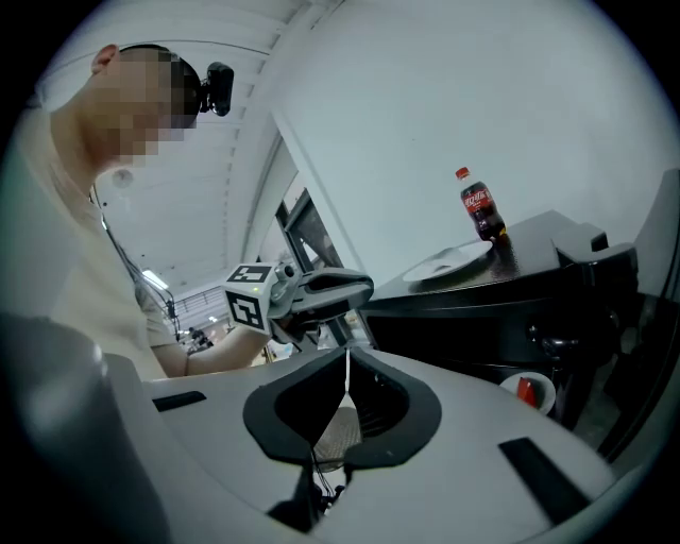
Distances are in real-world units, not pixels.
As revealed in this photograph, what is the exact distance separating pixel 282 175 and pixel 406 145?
132.6cm

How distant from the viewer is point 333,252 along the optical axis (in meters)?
1.37

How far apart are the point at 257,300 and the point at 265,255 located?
250.5cm

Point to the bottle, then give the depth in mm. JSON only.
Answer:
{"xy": [483, 208], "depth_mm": 245}

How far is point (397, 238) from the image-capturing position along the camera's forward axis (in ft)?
2.01

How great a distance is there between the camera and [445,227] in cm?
47.8

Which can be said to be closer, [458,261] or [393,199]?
[458,261]

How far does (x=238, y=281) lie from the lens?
0.18m

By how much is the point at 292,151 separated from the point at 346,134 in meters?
0.44

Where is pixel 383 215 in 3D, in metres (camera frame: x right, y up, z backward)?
(0.146, 0.231, -0.624)

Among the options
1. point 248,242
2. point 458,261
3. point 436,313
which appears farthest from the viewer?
point 248,242

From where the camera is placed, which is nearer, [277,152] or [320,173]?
[320,173]

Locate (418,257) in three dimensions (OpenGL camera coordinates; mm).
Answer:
(269, 55, -580)

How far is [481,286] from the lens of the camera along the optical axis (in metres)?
0.12

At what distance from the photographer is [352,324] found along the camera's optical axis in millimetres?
1636

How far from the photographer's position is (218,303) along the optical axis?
12.503 ft

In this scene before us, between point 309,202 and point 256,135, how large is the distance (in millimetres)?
885

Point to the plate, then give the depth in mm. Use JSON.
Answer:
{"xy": [458, 259], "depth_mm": 209}

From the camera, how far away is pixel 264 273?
19.8 cm
